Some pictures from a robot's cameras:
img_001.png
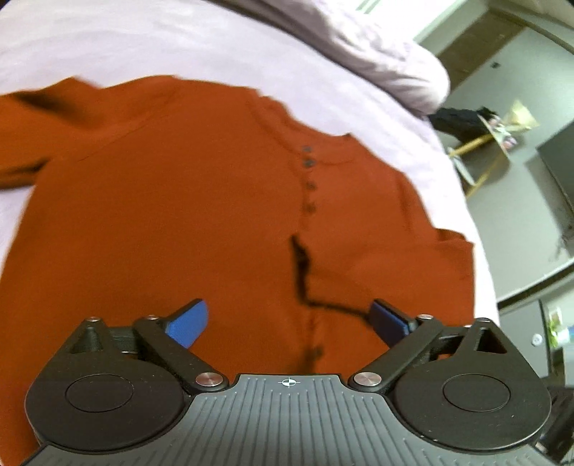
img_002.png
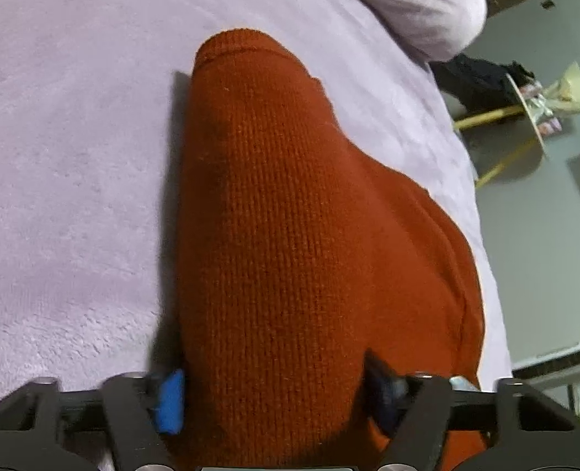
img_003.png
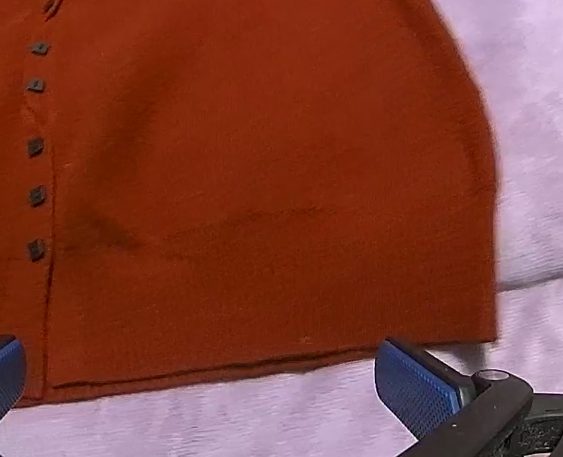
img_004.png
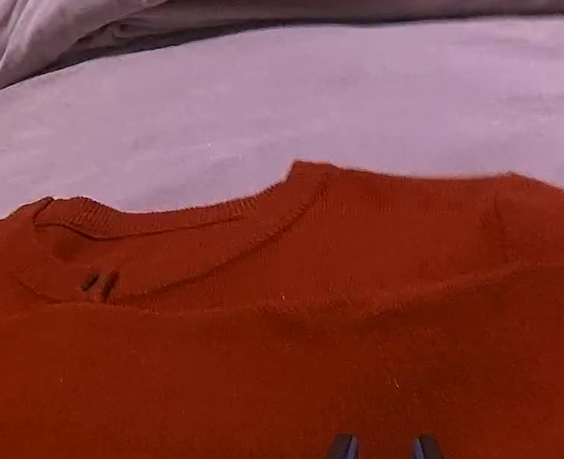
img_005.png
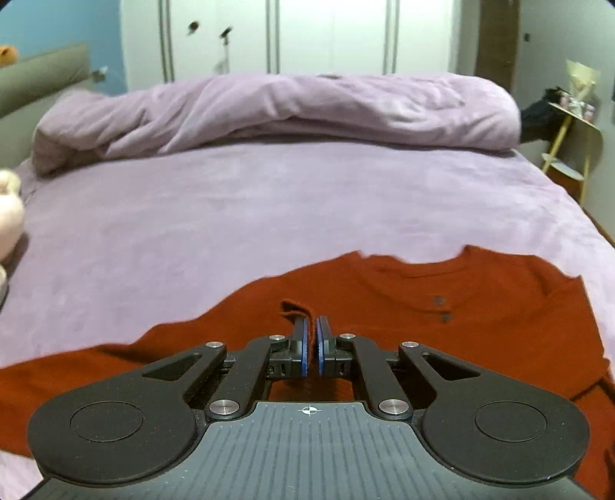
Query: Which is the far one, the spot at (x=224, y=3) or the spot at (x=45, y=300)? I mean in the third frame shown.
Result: The spot at (x=224, y=3).
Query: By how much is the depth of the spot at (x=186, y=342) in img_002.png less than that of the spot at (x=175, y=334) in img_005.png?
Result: 5.4 inches.
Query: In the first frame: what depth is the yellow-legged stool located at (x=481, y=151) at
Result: 69.6 inches.
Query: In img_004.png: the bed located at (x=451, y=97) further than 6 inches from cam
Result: Yes.
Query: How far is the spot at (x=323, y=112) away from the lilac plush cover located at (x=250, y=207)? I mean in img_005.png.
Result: 13.9 inches.
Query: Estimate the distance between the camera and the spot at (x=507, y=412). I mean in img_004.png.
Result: 5.5 inches.
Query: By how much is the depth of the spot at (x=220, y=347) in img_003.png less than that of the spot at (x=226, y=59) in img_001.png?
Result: 4.2 inches.
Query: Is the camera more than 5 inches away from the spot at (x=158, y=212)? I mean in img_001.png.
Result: Yes.
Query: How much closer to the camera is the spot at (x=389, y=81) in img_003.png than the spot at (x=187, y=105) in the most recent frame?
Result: 14.3 inches.
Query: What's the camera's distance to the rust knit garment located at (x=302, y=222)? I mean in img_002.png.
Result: 5.0 inches.
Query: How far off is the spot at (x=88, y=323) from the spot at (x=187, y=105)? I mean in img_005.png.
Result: 24.4 inches.
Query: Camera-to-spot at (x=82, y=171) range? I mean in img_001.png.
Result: 6.4 inches.
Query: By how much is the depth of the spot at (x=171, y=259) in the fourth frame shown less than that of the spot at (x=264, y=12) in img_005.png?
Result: 44.3 inches.
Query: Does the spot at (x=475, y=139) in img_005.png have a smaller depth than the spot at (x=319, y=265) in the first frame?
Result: No.
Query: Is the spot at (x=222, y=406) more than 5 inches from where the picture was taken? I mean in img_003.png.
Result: Yes.
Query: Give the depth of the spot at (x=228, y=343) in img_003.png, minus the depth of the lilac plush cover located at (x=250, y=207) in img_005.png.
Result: -8.0 inches.
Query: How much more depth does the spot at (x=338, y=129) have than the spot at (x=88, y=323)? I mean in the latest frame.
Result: 15.8 inches.
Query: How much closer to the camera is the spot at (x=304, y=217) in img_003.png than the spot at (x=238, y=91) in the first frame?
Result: 1.8 inches.
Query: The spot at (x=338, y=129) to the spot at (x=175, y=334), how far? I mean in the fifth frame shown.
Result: 24.0 inches.
